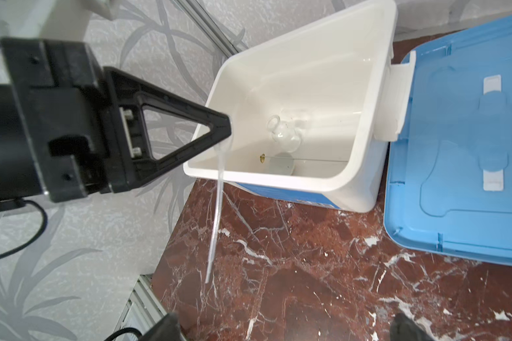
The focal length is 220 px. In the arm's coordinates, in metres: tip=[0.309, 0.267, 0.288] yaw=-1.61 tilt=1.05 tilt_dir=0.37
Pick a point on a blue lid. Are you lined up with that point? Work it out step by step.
Blue lid: at (496, 177)
Where the gripper would land, going straight down: (394, 313)
Offset right in the image ≈ 0.152 m
Offset up in the image ≈ 0.146 m
Image right, in the arm's axes = (cos(yaw), sin(yaw)) = (cos(-1.61), sin(-1.61)) = (-0.039, -0.999)
Image up, in the arm's axes = (-sin(yaw), cos(yaw)) = (0.999, -0.039)
Move = offset right × image right + offset up × image up = 0.152 × (-0.039, -0.999) + 0.146 × (0.999, -0.039) = (0.140, -0.158) m
New position = tip + move = (0.309, 0.267) + (0.140, -0.158) = (0.449, 0.109) m
Distance to move = √(0.140² + (-0.158)²) = 0.211 m
Lined up (within 0.02 m)? 0.211 ≥ 0.02, so no
